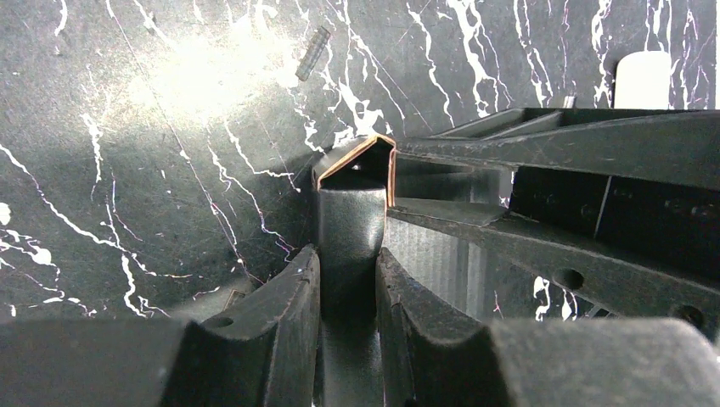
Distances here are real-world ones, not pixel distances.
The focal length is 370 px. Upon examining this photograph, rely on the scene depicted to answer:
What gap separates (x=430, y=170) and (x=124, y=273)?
0.525ft

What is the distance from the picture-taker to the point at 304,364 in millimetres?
90

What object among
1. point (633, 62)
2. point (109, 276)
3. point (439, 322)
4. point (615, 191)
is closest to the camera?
point (439, 322)

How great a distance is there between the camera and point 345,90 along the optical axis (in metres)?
0.204

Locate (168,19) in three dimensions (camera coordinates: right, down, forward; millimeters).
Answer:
(-80, -81, 157)

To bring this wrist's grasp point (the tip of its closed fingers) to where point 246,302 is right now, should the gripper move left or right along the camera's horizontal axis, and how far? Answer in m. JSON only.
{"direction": "left", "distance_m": 0.023}

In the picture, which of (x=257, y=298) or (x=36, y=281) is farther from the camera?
(x=36, y=281)

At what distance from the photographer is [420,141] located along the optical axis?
14.9cm

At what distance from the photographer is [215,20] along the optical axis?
0.166m

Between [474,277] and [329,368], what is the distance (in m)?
0.174

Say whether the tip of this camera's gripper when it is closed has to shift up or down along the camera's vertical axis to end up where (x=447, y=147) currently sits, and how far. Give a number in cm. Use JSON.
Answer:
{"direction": "up", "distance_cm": 4.1}

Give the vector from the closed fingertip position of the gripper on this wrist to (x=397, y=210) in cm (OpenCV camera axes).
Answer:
(2.1, -1.6, 0.6)

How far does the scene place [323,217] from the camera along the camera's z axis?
0.428 ft

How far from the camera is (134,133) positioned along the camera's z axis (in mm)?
157

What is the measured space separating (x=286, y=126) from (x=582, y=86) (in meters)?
0.273

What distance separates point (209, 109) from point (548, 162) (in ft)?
0.478

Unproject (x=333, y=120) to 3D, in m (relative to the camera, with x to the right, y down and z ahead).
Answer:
(-0.011, -0.048, 0.203)

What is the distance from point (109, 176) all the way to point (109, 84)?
0.126 ft

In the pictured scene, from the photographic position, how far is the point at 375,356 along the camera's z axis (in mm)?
141

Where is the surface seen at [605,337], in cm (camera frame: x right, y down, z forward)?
(2.2, 1.1, 3.2)

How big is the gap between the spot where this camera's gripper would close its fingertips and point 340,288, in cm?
2.0

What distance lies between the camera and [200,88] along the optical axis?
168 mm

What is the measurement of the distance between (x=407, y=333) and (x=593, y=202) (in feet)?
0.401

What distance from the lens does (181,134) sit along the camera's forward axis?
0.547 ft

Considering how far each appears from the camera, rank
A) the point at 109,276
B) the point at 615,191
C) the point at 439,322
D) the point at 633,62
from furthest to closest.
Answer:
the point at 633,62
the point at 109,276
the point at 615,191
the point at 439,322

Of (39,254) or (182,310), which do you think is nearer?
(39,254)
